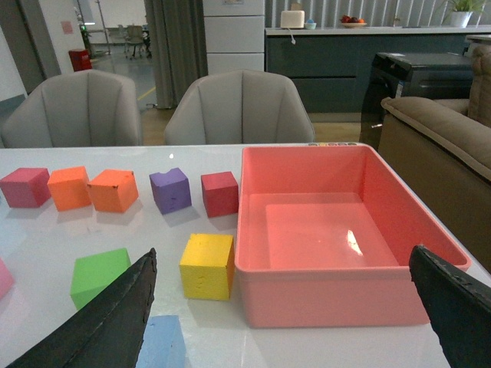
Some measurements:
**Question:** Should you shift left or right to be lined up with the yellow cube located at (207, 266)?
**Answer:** left

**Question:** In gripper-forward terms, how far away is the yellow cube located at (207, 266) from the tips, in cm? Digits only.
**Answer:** 20.2

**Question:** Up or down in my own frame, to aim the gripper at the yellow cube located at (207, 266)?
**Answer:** down

